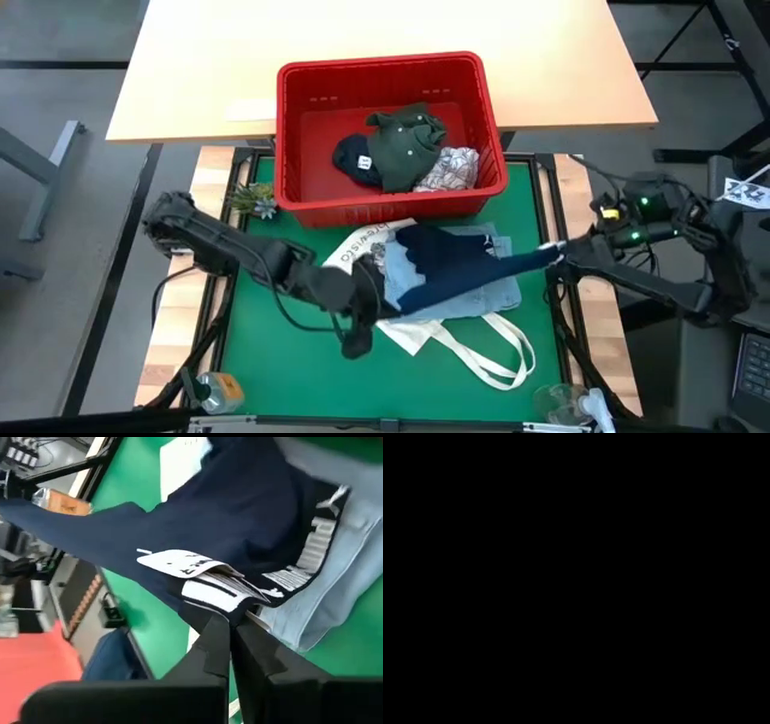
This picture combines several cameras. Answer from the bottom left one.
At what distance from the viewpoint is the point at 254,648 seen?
7.1 cm

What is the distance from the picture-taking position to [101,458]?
797 mm

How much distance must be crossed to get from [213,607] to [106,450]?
83.8cm

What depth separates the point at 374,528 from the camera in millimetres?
269

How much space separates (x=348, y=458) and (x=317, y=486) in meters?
0.05

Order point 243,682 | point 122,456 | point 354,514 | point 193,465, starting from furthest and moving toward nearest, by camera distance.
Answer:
point 122,456 → point 193,465 → point 354,514 → point 243,682

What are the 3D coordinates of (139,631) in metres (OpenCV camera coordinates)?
(-0.117, 0.114, 0.594)

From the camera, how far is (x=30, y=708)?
1.44 inches

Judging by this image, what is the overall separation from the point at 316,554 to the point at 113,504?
61.3 centimetres

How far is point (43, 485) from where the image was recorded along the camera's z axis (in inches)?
31.39

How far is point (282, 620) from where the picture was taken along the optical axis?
0.32 m

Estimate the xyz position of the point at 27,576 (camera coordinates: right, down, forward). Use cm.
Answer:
(-57.5, -1.3, 93.2)

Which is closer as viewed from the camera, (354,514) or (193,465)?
(354,514)

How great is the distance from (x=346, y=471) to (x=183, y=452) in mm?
358

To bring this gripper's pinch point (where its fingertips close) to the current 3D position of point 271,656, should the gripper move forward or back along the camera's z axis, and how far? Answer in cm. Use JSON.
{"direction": "back", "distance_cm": 4.2}

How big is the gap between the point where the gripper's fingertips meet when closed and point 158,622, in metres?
0.46

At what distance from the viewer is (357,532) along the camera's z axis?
0.28 m

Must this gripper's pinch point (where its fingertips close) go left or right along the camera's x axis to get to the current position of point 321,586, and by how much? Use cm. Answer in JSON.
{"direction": "right", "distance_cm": 13.3}

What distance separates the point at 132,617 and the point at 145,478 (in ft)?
1.14

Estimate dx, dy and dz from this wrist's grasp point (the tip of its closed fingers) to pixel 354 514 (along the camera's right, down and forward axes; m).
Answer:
(0.169, -0.094, 0.175)

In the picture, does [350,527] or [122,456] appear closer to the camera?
[350,527]

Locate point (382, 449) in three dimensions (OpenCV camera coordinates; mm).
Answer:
(236, -162, 309)

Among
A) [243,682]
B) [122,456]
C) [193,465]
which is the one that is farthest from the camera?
[122,456]

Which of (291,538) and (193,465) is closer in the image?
(291,538)

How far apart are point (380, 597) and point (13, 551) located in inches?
122.39

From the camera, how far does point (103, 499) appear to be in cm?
80.4

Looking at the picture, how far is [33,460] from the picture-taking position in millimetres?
2198
